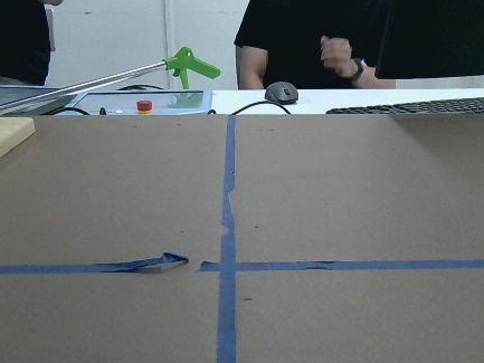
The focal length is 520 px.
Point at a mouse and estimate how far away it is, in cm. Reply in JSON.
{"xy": [281, 91], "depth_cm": 121.1}
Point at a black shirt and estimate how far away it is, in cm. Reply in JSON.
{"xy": [288, 17], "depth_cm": 162.4}
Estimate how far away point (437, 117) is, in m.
0.679
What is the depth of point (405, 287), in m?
0.312
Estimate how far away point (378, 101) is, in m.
1.218
